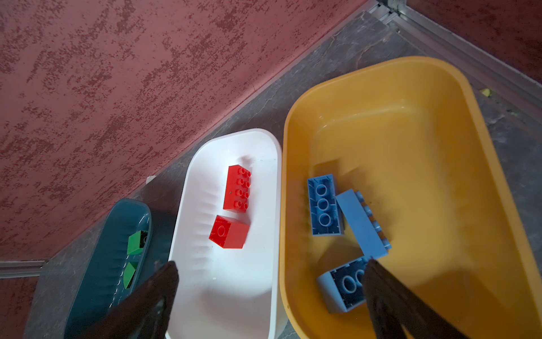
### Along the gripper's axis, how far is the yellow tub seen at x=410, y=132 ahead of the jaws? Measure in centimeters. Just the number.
14.6

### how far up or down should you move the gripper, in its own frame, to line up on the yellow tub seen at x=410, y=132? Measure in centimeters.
up: 2.0

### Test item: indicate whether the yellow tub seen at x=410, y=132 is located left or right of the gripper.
right

